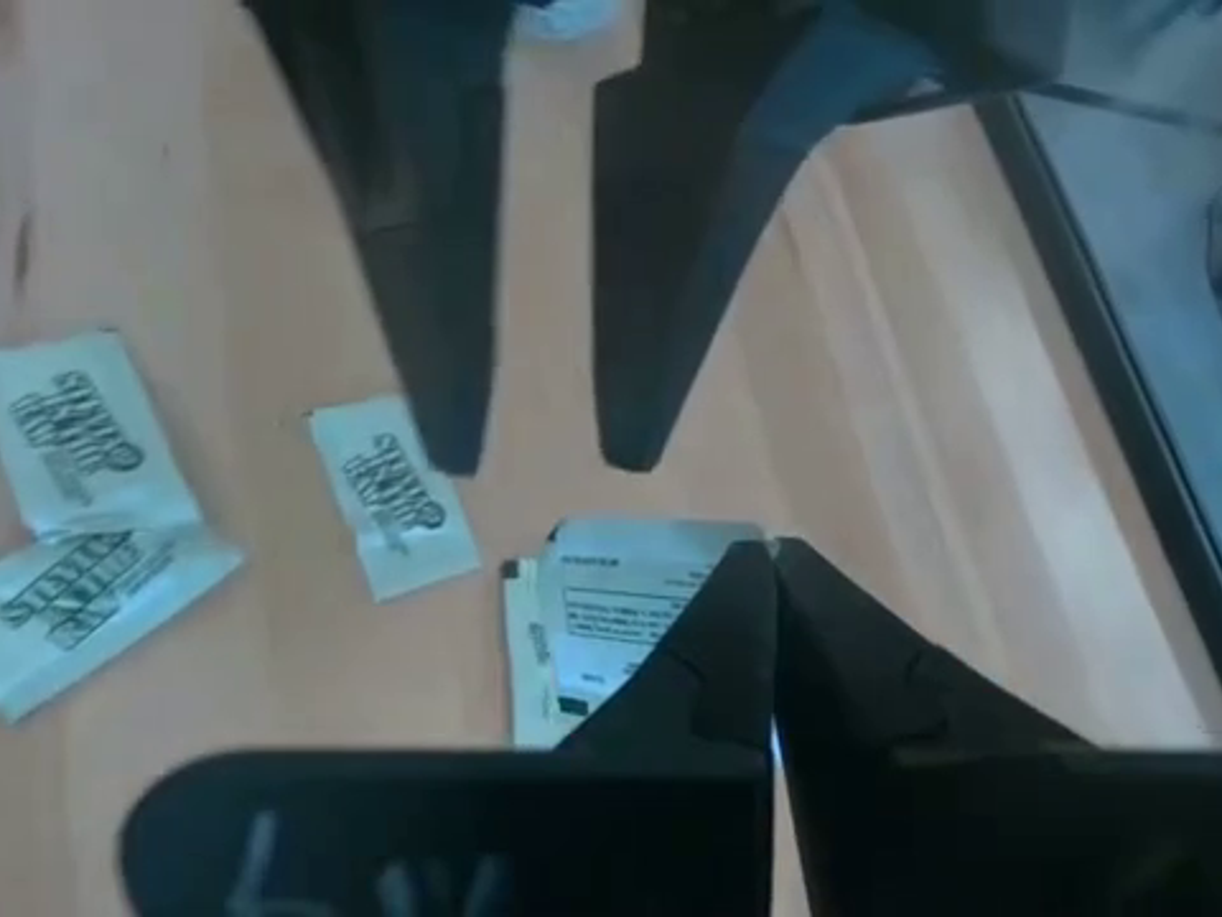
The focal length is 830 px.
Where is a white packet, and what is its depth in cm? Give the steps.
Position in the image: (393, 492)
Edge pixels: (359, 404), (429, 582)
Size in pixels = √((429 - 359)² + (582 - 404)²) = 191 px
True size ≈ 6.0 cm
Depth = focal length × true size / size in pixels = 830 × 6.0 / 191 = 26.1 cm
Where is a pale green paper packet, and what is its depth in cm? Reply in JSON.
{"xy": [80, 444], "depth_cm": 21.4}
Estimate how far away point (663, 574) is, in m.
0.119
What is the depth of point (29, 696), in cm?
19.4
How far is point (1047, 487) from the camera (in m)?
0.411
